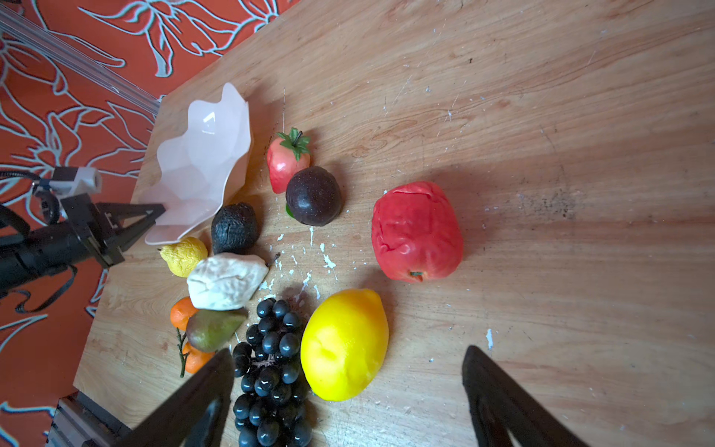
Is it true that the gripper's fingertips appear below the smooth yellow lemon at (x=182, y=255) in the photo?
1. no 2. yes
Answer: 2.
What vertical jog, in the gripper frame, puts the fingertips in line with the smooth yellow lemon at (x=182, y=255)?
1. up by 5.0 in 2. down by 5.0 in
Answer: 2.
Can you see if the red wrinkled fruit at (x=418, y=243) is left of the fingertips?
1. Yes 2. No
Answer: 2.
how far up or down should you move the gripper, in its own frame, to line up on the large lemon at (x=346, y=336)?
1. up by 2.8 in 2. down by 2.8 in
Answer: 2.
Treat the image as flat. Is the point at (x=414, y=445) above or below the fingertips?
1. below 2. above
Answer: 1.
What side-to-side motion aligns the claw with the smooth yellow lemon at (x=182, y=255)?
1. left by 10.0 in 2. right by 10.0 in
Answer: 1.
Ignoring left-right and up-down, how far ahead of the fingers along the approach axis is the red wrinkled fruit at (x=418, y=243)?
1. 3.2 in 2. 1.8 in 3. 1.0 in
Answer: 1.
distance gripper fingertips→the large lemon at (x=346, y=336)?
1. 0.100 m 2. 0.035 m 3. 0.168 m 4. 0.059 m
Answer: 1.
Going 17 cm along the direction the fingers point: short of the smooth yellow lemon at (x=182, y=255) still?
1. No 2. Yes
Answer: 2.
